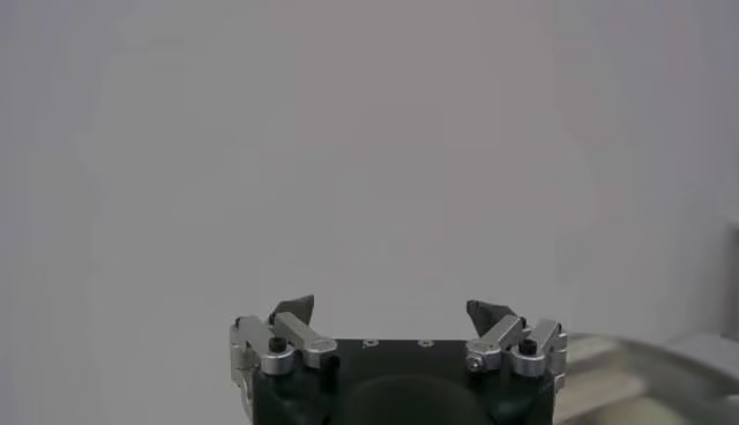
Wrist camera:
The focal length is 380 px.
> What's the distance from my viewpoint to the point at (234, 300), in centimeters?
50.3
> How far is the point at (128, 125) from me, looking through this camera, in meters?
0.450
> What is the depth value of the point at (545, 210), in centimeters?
59.6
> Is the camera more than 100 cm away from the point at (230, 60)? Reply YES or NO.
NO
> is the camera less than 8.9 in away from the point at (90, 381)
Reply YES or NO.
NO
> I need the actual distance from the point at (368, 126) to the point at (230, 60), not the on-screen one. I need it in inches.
7.6
